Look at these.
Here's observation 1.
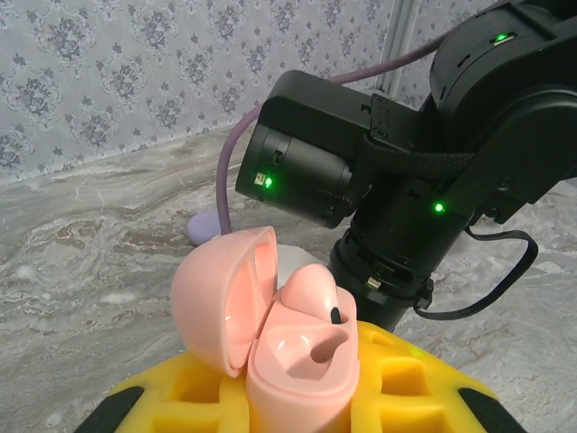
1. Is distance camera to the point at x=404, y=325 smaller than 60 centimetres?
yes
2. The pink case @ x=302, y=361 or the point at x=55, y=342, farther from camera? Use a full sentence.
When the pink case @ x=302, y=361 and the point at x=55, y=342 are compared by camera distance, the farther is the point at x=55, y=342.
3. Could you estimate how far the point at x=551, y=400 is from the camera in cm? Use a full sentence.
The point at x=551, y=400 lies at roughly 31.0 centimetres from the camera.
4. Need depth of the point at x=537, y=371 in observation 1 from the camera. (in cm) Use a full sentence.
The point at x=537, y=371 in observation 1 has a depth from the camera of 33.0 centimetres.
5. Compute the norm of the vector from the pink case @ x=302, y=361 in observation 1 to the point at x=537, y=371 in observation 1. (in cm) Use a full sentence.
The real-world distance between the pink case @ x=302, y=361 in observation 1 and the point at x=537, y=371 in observation 1 is approximately 36.8 centimetres.
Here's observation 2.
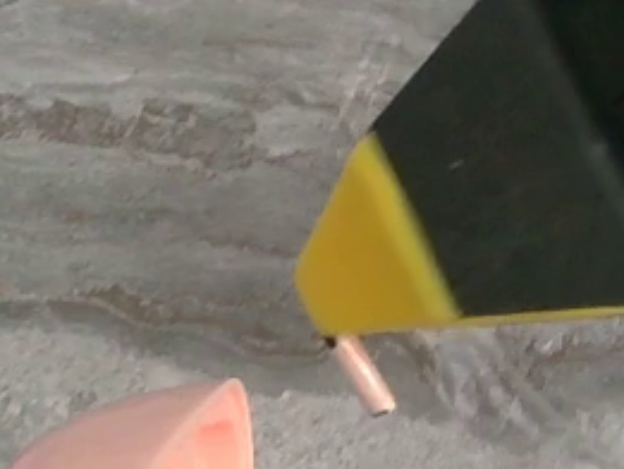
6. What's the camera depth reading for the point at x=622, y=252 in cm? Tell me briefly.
The point at x=622, y=252 sits 13.7 centimetres from the camera.
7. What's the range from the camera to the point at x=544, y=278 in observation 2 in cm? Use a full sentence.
The point at x=544, y=278 in observation 2 is at a depth of 14.2 centimetres.
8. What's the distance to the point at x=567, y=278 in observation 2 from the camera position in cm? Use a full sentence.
The point at x=567, y=278 in observation 2 is at a depth of 14.1 centimetres.
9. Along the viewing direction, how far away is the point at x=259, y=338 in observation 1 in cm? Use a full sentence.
The point at x=259, y=338 in observation 1 lies at roughly 7.1 centimetres from the camera.
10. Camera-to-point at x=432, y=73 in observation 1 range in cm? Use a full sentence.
The camera's distance to the point at x=432, y=73 in observation 1 comes out to 16.9 centimetres.
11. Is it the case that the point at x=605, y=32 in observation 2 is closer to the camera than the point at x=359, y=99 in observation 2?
yes
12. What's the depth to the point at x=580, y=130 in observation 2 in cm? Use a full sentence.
Relative to the camera, the point at x=580, y=130 in observation 2 sits at a depth of 13.9 centimetres.
